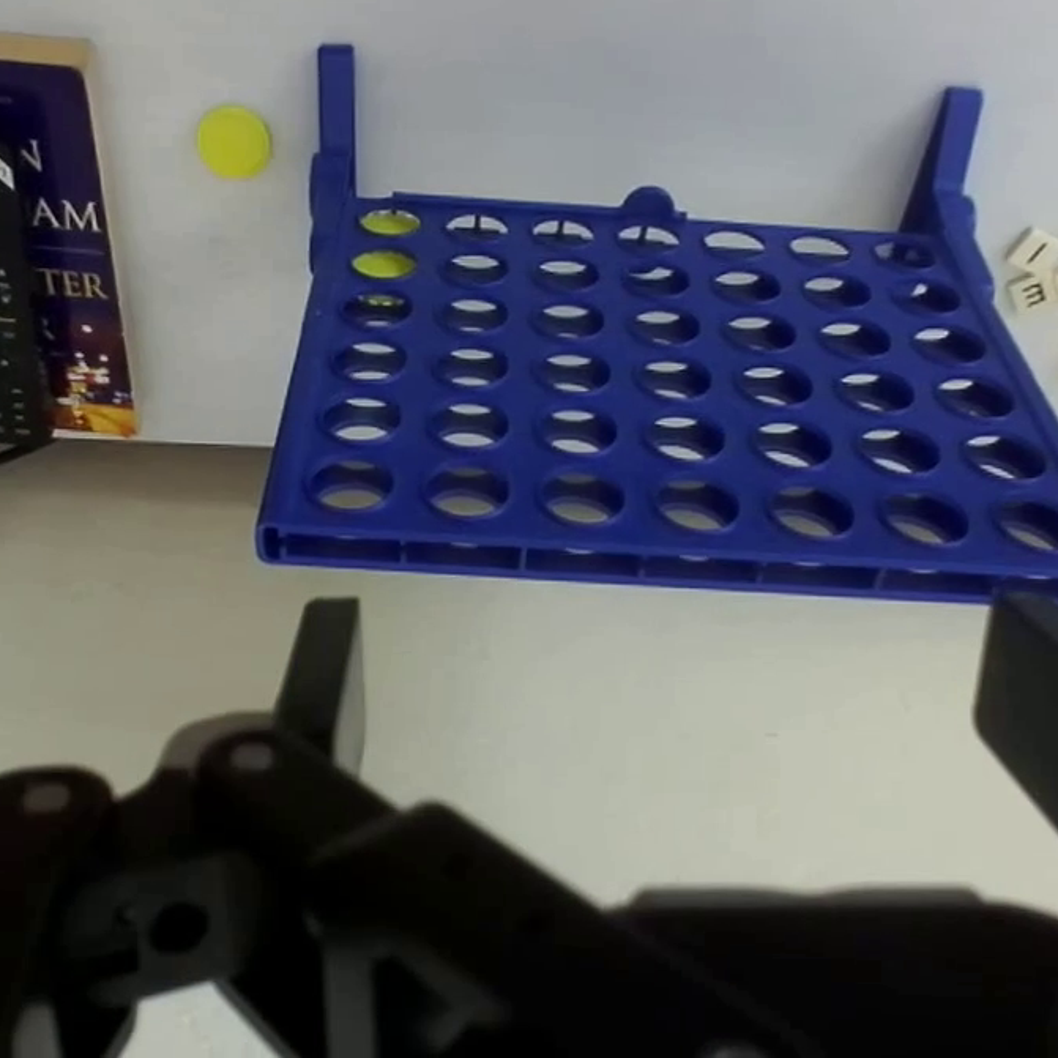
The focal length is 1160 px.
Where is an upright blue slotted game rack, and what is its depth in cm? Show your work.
Position in the image: (625, 382)
Edge pixels: (308, 304), (1020, 351)
Apparent span = √((1020 − 308)² + (351 − 304)²) = 714 px
Real span ≈ 25.5 cm
Distance = focal length × real span ÷ apparent span = 1160 × 25.5 ÷ 714 = 41.4 cm
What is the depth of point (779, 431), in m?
0.386
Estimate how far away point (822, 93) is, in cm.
48.7
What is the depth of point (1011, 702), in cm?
15.1
